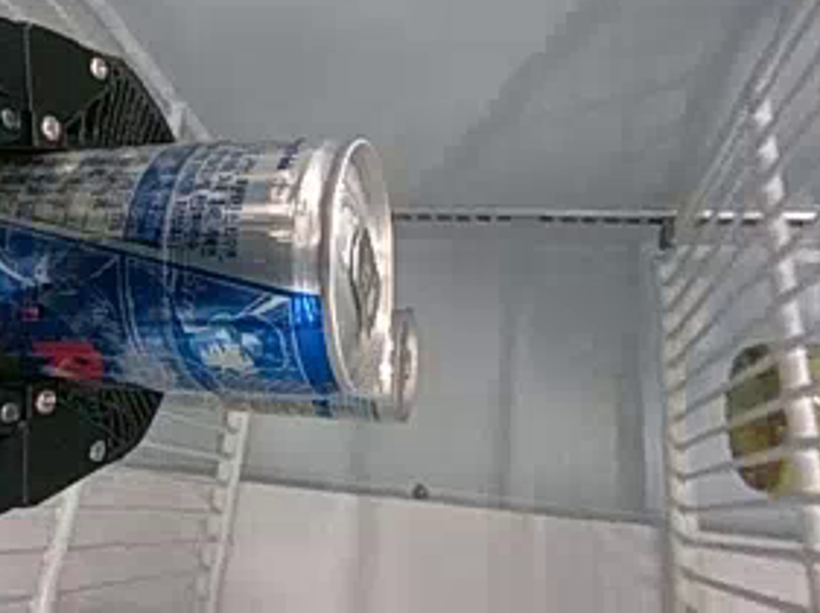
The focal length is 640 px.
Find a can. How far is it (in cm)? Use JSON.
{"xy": [170, 270], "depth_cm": 11.7}
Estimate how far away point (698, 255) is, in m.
0.376
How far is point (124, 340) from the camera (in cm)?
12.6
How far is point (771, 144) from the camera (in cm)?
25.5
